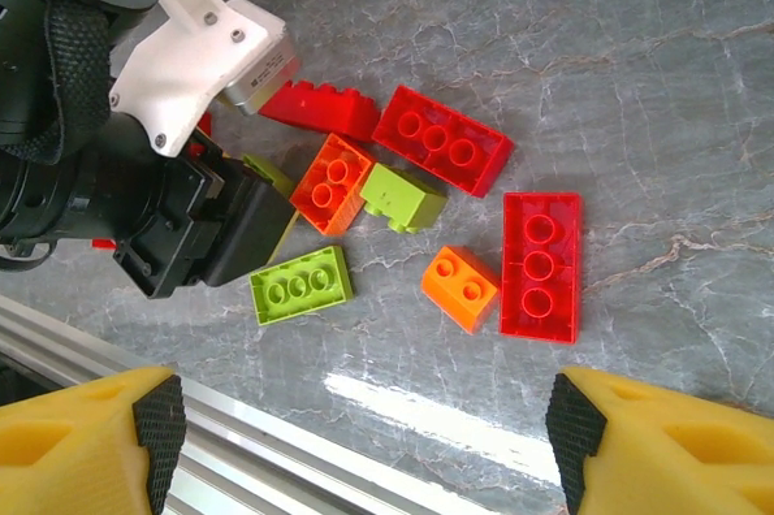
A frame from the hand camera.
Quick question: the orange brick seen at (x=459, y=288) or the green brick seen at (x=301, y=285), which is farther from the gripper's fingertips? -> green brick
The red brick seen at (x=540, y=265) is the target. Which way does the green brick seen at (x=301, y=285) have to move in the image to reach it, right or left? -> right
